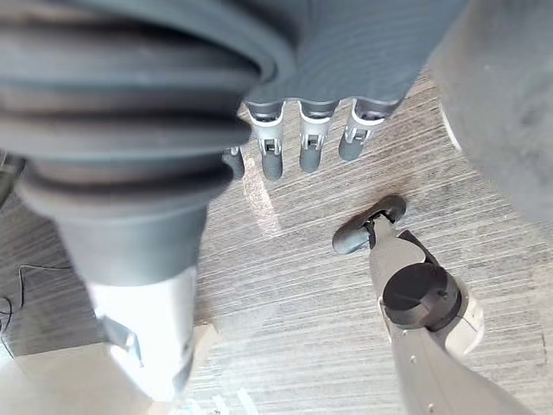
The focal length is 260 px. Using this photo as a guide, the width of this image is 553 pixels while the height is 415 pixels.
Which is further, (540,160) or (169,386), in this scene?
(540,160)

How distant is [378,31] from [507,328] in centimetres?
84.0

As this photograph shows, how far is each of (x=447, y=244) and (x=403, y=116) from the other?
0.30 m

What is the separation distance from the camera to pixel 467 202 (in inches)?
21.60

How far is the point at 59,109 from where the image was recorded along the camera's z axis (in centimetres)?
4.2

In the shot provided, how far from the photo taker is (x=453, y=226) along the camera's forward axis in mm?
572

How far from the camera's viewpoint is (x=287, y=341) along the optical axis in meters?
0.79

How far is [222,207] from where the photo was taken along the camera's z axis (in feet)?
2.25

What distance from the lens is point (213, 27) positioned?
4.2 centimetres

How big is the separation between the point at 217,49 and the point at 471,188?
646 mm

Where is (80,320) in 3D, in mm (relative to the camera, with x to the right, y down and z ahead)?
(-708, 382, 974)

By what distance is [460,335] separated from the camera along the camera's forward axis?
10.95 inches

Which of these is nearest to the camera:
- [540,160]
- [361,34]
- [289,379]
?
[361,34]

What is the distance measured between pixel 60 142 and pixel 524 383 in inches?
40.87

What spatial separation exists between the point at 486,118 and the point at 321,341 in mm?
741

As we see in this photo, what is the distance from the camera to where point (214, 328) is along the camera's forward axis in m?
0.84

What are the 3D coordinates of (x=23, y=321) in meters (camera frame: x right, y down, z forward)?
(-1.017, 0.426, 1.065)

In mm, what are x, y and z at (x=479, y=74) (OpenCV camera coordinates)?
(108, -74, 135)

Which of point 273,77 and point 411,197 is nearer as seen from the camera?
point 273,77

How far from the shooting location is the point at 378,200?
0.59 meters

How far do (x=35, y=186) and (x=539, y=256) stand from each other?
798 millimetres

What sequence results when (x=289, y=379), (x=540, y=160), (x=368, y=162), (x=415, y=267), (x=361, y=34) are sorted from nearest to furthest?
(x=361, y=34) < (x=540, y=160) < (x=415, y=267) < (x=368, y=162) < (x=289, y=379)

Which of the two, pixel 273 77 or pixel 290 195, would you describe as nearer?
pixel 273 77
